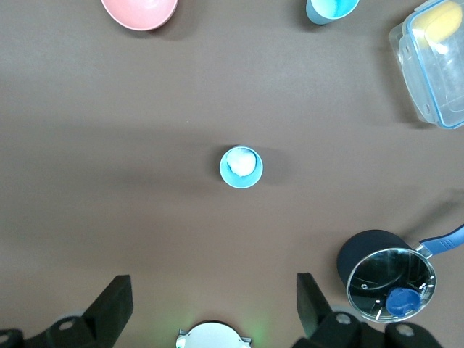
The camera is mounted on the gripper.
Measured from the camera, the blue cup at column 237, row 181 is 55.4 cm away.
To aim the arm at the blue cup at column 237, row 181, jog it 2.2 cm to the right and 0.2 cm up.
